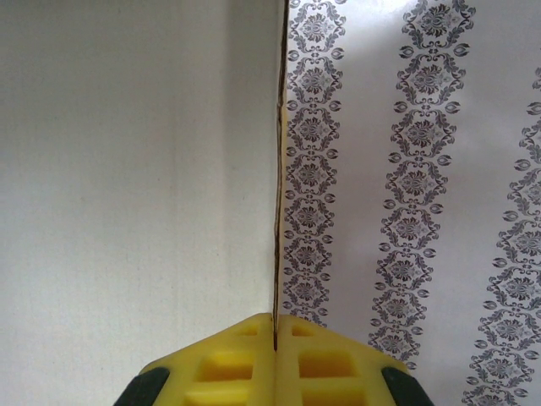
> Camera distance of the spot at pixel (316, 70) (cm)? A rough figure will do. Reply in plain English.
The spot at pixel (316, 70) appears at a camera distance of 41 cm.
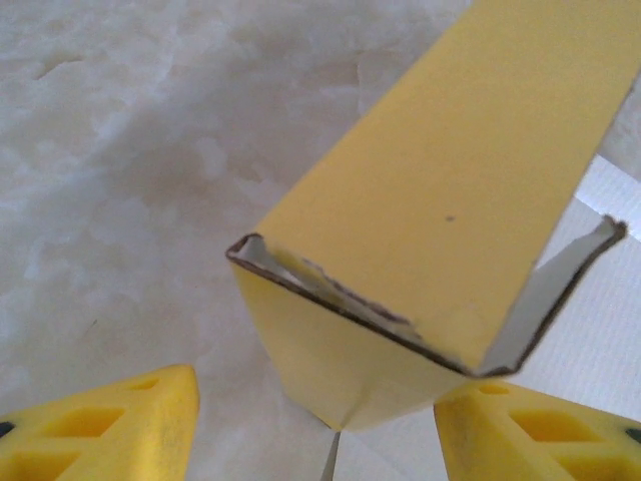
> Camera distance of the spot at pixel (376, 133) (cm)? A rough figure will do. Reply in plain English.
The spot at pixel (376, 133) appears at a camera distance of 7 cm.
